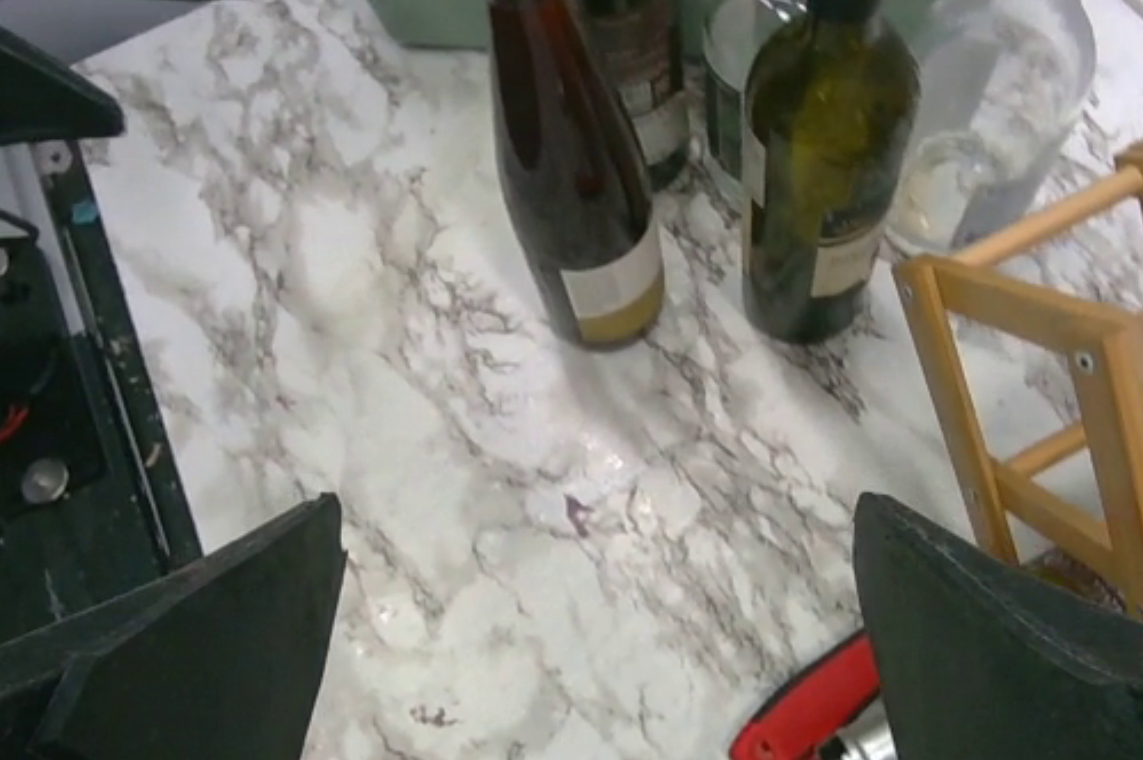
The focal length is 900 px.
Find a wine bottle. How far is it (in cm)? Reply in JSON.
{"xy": [569, 163], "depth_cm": 39.2}
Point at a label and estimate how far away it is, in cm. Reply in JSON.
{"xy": [615, 301], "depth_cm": 49.1}
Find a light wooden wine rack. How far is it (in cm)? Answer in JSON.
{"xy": [1123, 376], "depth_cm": 26.7}
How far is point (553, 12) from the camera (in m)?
0.336
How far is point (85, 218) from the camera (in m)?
0.644
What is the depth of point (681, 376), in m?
0.541
